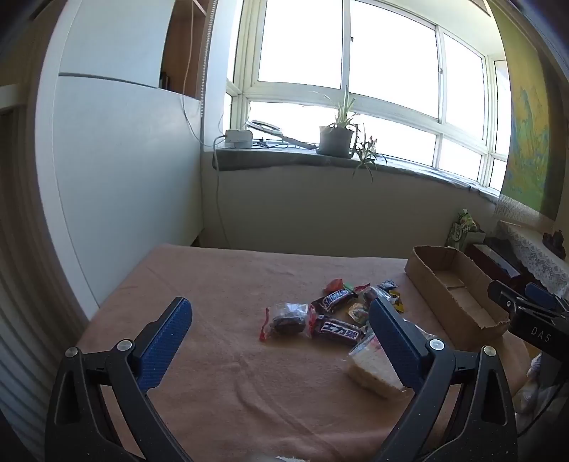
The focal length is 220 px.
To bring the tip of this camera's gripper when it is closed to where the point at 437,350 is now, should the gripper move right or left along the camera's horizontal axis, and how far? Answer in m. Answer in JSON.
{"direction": "right", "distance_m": 0.058}

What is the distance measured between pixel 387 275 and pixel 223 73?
1034 mm

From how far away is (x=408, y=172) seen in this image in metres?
0.767

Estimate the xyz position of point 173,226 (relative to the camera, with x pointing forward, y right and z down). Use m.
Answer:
(0.616, -0.327, -0.028)

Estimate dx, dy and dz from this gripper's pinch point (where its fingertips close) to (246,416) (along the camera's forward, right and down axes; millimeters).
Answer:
(42, -36, 159)

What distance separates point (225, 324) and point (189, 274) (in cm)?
14.9

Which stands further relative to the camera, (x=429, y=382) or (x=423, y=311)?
(x=423, y=311)

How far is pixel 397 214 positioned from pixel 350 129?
1.357 ft

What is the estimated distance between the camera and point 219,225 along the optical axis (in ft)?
2.870

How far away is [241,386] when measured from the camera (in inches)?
8.19

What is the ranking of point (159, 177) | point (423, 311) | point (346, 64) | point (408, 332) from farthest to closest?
1. point (346, 64)
2. point (159, 177)
3. point (423, 311)
4. point (408, 332)

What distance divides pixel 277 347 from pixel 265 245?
649 mm

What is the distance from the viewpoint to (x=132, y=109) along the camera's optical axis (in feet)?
1.041

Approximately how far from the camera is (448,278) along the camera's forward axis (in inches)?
15.91

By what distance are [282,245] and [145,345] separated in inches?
33.17

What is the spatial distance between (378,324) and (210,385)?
215 mm

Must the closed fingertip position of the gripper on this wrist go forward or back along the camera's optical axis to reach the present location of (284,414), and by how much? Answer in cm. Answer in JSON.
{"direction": "forward", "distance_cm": 4.8}

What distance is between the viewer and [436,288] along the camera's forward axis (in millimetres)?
304

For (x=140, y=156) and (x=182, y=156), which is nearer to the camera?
(x=140, y=156)

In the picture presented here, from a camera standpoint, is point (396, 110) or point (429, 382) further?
point (396, 110)

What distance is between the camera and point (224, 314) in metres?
0.316

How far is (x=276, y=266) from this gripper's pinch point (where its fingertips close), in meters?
0.317

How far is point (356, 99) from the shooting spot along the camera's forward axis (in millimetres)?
1280

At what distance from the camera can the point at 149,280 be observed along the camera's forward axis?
1.187ft

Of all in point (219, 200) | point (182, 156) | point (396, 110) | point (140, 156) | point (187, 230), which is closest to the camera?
point (140, 156)

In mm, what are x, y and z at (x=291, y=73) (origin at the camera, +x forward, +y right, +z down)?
(1253, 82, -1158)

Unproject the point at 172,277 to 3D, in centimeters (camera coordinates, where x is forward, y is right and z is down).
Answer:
(37.9, -20.7, 8.1)
